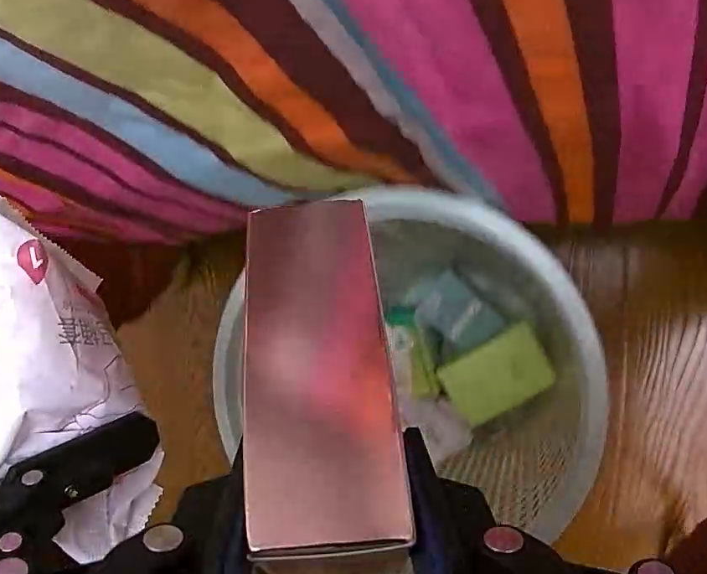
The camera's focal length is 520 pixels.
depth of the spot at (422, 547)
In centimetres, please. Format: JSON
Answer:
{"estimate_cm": 8.1}
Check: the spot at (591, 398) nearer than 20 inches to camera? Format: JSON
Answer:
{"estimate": true}
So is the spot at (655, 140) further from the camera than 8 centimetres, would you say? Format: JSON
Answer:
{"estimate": true}
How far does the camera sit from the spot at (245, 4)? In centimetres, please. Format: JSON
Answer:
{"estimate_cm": 12.7}
